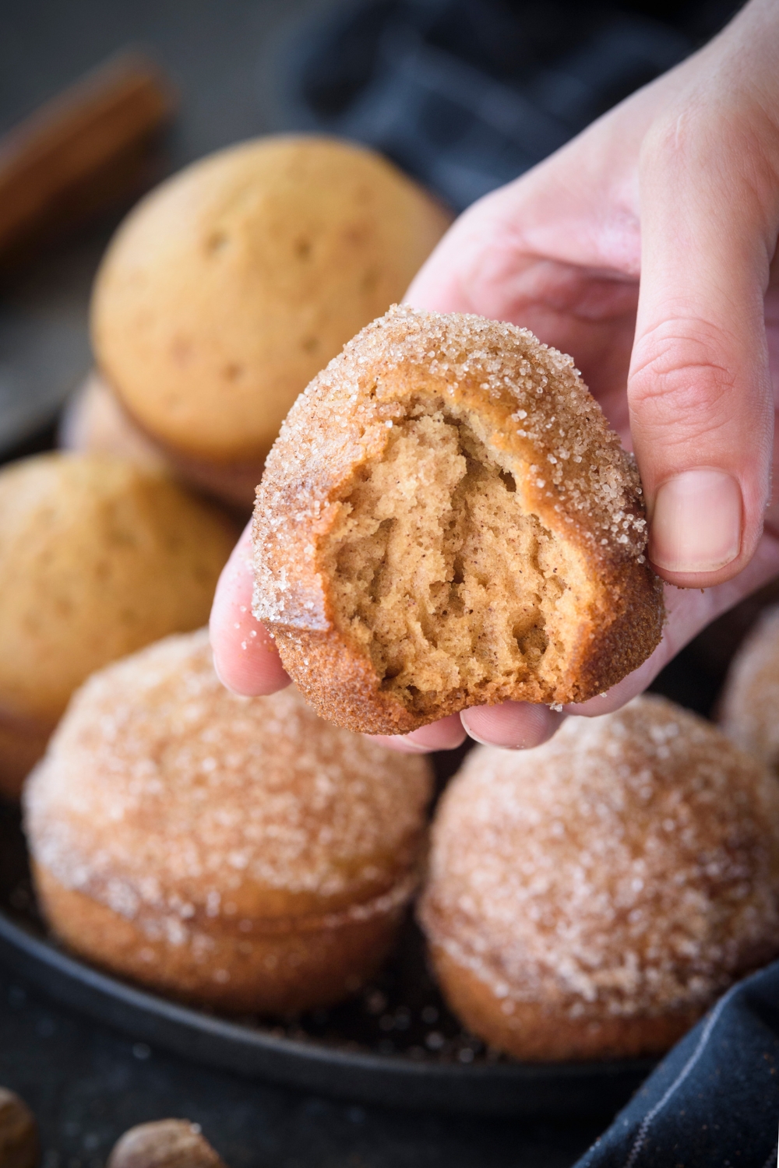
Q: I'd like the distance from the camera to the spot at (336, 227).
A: 36.5 centimetres
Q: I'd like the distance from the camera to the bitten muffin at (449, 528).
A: 23.5 centimetres
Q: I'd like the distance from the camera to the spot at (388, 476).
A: 23.0 centimetres
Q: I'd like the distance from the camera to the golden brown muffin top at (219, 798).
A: 30.2 centimetres
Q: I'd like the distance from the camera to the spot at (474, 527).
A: 23.5 centimetres
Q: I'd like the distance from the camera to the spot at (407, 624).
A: 23.4 centimetres
